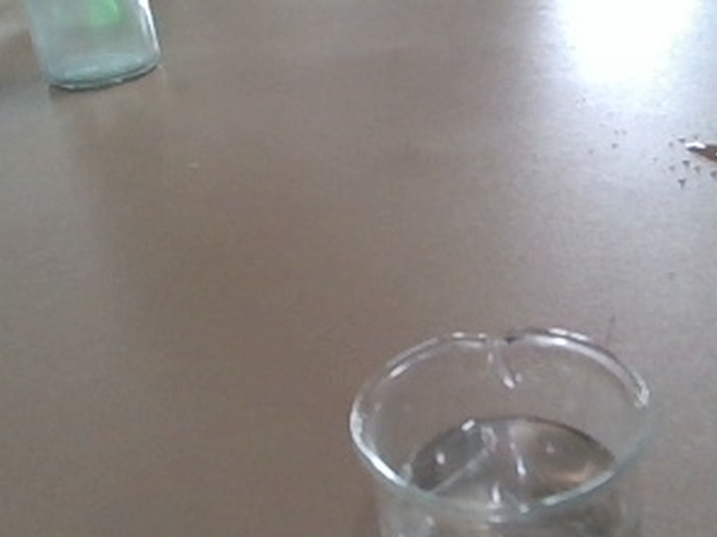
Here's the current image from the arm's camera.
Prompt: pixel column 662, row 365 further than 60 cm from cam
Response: no

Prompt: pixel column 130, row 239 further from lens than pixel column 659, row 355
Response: yes

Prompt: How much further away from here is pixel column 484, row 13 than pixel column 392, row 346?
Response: approx. 32.4 cm

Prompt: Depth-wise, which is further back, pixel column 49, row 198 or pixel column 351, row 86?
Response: pixel column 351, row 86

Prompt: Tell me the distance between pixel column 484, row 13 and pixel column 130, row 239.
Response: approx. 33.0 cm

